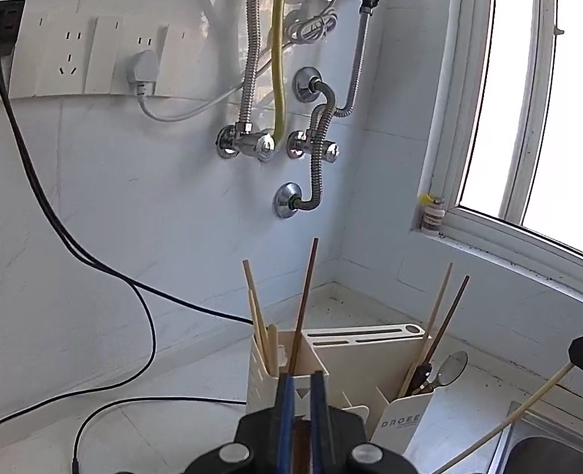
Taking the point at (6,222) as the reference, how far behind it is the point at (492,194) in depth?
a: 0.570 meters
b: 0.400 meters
b
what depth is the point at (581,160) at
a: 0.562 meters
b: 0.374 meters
a
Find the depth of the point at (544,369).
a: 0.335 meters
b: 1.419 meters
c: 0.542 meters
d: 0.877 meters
c
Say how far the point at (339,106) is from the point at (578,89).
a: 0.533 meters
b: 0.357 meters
a
